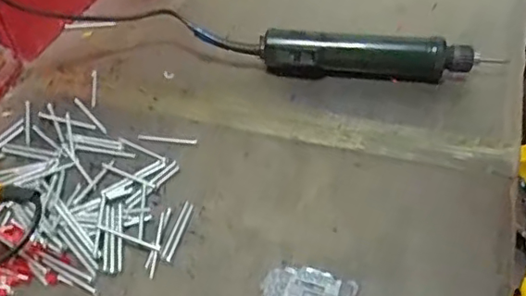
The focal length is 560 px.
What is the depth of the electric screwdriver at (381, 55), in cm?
57.2
